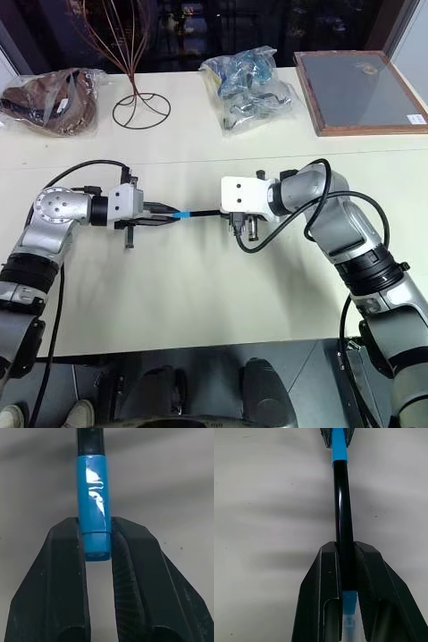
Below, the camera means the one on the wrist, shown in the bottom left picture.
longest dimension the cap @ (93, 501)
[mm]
roughly 33 mm
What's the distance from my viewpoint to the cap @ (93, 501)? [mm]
roughly 101 mm
